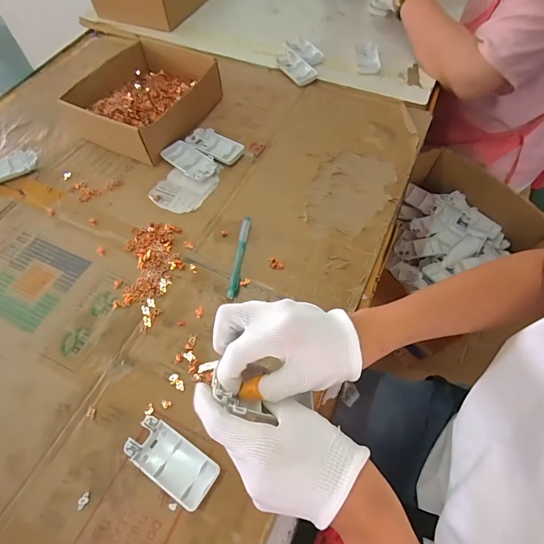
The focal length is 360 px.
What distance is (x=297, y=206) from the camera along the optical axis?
53.0 cm

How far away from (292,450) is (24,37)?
4.752ft

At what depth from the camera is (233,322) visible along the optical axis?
0.296 metres

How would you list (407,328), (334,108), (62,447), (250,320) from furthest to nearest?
(334,108) > (62,447) > (407,328) > (250,320)

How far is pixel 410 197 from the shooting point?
80.7 centimetres

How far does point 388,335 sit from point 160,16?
79.2 centimetres

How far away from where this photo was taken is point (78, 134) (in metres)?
0.618

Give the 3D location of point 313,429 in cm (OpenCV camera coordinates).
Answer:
(3.2, 12.0, 27.0)

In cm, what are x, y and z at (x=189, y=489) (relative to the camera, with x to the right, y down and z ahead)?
(-7.9, 21.0, 34.2)

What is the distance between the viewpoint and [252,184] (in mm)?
541

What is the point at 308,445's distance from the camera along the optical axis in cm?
25.9

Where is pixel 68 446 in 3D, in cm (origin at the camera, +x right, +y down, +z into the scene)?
(-20.9, 17.9, 36.5)

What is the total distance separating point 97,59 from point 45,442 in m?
0.691

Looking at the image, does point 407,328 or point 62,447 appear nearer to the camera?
point 407,328

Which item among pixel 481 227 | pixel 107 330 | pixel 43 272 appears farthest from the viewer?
pixel 481 227

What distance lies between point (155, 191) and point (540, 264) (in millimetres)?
499

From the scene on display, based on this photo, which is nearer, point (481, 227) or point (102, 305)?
point (102, 305)

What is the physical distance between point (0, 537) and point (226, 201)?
0.440 m

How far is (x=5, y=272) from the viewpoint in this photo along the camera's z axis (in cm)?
47.2

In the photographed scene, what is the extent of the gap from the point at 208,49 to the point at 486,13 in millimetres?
522

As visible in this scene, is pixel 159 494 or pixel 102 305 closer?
pixel 159 494

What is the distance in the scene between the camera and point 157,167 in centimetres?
57.1

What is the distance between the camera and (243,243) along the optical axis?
482mm
